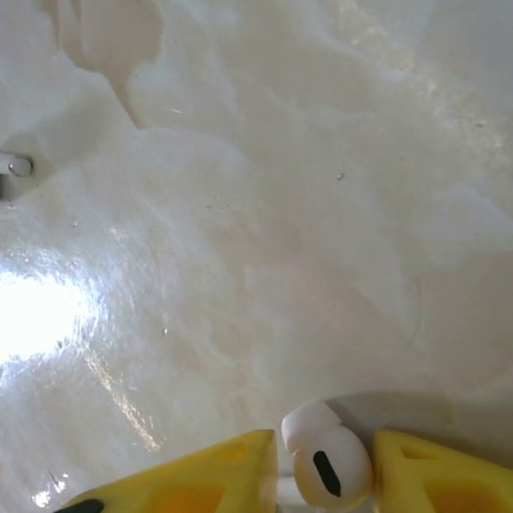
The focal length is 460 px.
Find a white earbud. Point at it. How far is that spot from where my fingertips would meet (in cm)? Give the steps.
Where the fingertips would meet: pixel (324, 452), depth ≈ 9.3 cm
White earbud: pixel (333, 469), depth ≈ 8.8 cm
Forward = object depth - fingertip depth = 8.8 - 9.3 = -0.5 cm
Right of the fingertips ≈ 0.2 cm
Down from the fingertips ≈ 0.1 cm
Straight-line distance = √(forward² + right² + down²) = √((-0.5)² + 0.2² + 0.1²) = 0.5 cm
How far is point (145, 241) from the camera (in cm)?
11.5
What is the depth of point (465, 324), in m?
0.079
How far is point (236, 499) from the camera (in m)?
0.064
